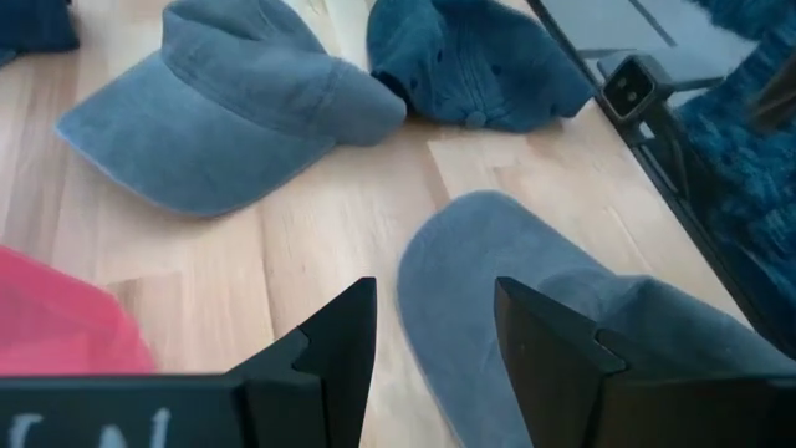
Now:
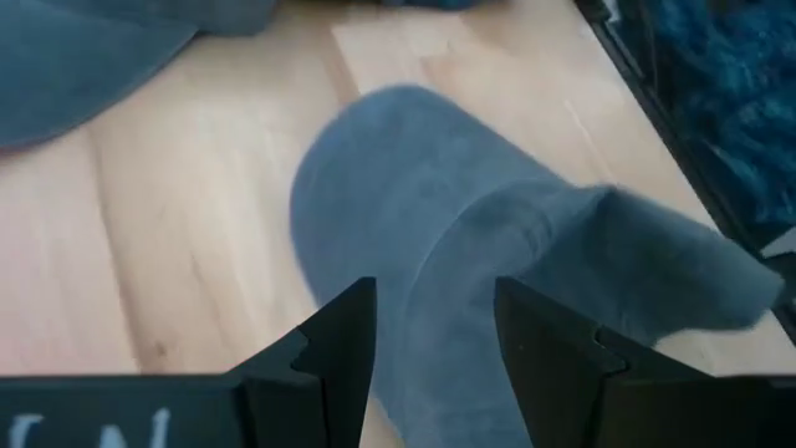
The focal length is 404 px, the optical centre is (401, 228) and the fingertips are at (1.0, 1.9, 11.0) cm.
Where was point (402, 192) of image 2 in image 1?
[486, 270]
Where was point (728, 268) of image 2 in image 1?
[754, 354]
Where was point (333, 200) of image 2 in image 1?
[433, 273]
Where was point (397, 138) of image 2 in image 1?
[484, 230]
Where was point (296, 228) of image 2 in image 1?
[403, 292]
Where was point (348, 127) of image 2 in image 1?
[443, 220]
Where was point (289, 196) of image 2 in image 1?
[398, 268]
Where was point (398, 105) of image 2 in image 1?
[480, 203]
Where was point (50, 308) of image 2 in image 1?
[226, 329]
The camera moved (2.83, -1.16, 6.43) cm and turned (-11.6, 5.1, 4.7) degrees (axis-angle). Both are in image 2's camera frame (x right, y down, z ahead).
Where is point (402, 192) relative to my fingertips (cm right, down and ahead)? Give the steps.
Match in image 1: (486, 270)
Lens distortion: small
Without the rotation = (486, 270) rotated by (11.6, -5.1, -4.7) degrees = (449, 182)
Disparity in x = 449 − 402 = 47 px
Pixels from centre = 449 − 401 = 48 px
Depth = (focal length × move right − pixels from centre × move ahead) / disparity = (404 × 2.83 − 48 × 6.43) / 47 = (1143.32 − 308.64) / 47 = 834.68 / 47 = 17.8 cm
Right of the camera = (x − centre x) × depth / focal length = (402 − 401) × 17.8 / 404 = 0.0 cm
Down from the camera = (y − centre y) × depth / focal length = (192 − 228) × 17.8 / 404 = -1.6 cm
Offset = (right, down, depth) − fingertips = (0.0, -1.6, 17.8) − (1.0, 1.9, 11.0) = (-1.0, -3.5, 6.8) cm
Between the fingers? no
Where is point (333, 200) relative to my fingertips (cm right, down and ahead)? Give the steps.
Match in image 1: (433, 273)
Lens distortion: small
Without the rotation = (433, 273) rotated by (11.6, -5.1, -4.7) degrees = (397, 190)
Disparity in x = 397 − 333 = 64 px
Pixels from centre = 397 − 401 = -4 px
Depth = (focal length × move right − pixels from centre × move ahead) / disparity = (404 × 2.83 − (-4) × 6.43) / 64 = (1143.32 − (-25.72)) / 64 = 1169.04 / 64 = 18.3 cm
Right of the camera = (x − centre x) × depth / focal length = (333 − 401) × 18.3 / 404 = -3.1 cm
Down from the camera = (y − centre y) × depth / focal length = (200 − 228) × 18.3 / 404 = -1.3 cm
Offset = (right, down, depth) − fingertips = (-3.1, -1.3, 18.3) − (1.0, 1.9, 11.0) = (-4.1, -3.2, 7.3) cm
Between the fingers? no
